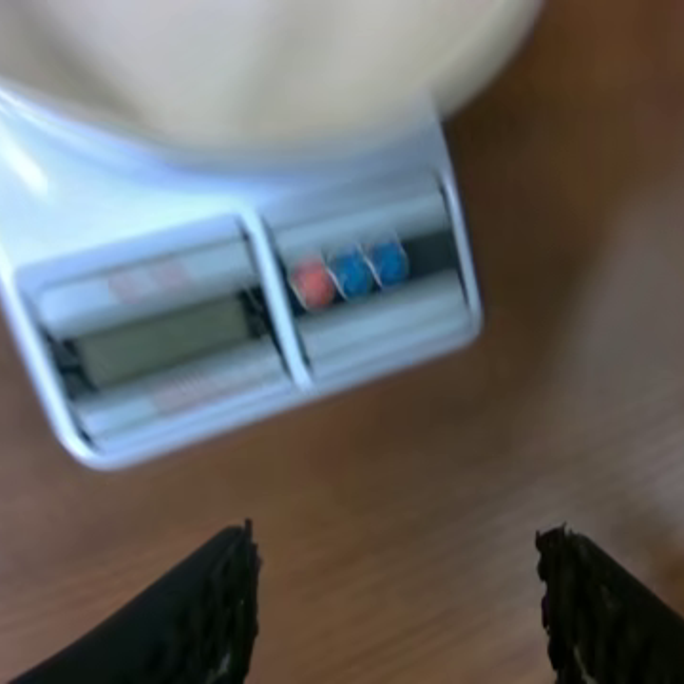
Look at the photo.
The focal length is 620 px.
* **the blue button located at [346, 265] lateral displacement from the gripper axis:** 2.3 cm to the left.
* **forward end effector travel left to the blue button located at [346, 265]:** 13.6 cm.
